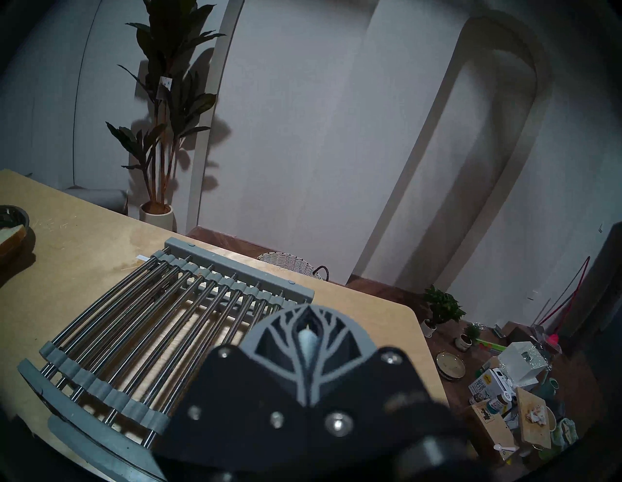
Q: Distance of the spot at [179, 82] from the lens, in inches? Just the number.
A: 46.3
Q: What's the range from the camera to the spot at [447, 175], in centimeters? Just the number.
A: 160.9
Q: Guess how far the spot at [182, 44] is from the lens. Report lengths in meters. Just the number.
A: 1.069
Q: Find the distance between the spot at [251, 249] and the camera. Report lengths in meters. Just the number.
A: 1.882
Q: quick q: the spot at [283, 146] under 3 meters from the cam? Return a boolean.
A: true
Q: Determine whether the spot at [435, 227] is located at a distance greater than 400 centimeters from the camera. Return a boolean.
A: false
